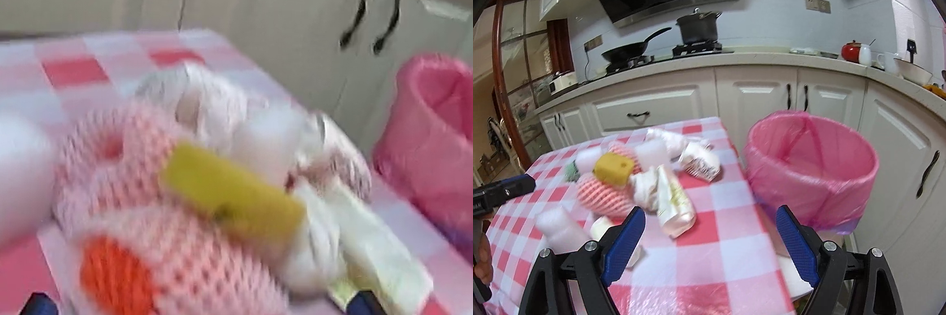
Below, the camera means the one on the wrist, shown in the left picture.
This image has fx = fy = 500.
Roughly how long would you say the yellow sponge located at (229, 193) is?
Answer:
about 0.075 meters
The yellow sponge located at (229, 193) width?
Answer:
about 0.029 meters
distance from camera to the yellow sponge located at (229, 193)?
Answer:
about 0.222 meters
